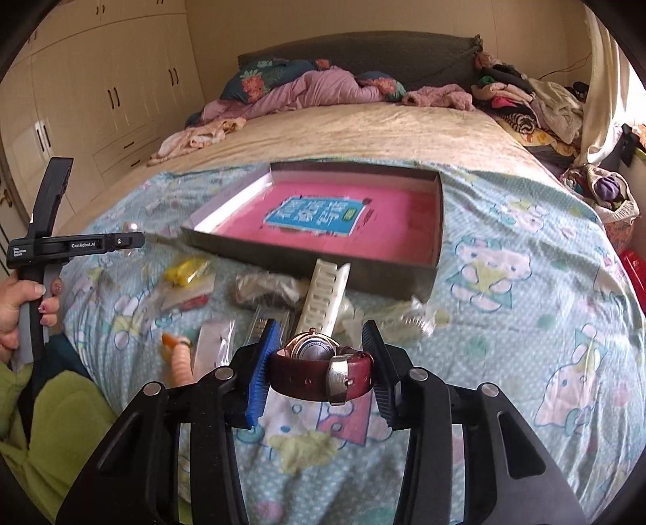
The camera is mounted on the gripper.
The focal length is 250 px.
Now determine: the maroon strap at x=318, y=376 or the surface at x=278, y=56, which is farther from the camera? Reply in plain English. The farther one is the surface at x=278, y=56.
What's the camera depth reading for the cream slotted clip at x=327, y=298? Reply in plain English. Around 18.7 centimeters.
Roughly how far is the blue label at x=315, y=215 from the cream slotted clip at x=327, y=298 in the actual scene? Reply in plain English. It comes to 16.4 centimeters.
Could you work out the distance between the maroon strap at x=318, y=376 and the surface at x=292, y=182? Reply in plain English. 39.3 centimeters
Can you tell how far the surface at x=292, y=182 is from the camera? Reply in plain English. It's 42.3 centimeters away.
